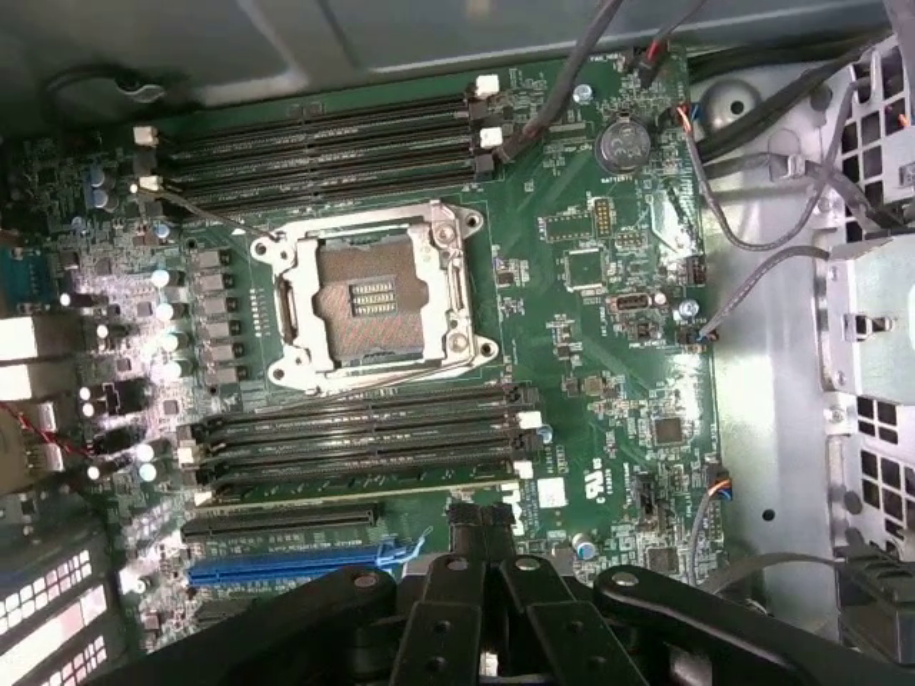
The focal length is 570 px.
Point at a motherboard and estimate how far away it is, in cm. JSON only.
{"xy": [392, 325], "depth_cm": 24.6}
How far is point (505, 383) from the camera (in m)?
0.25
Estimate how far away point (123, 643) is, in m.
0.27
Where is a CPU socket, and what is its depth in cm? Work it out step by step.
Position in the image: (373, 293)
Opposite edges: (278, 312), (466, 286)
Span in pixels = sqrt((466 - 278)**2 + (312 - 286)**2) = 190 px
True span ~ 8.3 cm
Depth = focal length * true span / span in pixels = 570 * 8.3 / 190 = 24.9 cm
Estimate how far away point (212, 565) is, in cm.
25.7
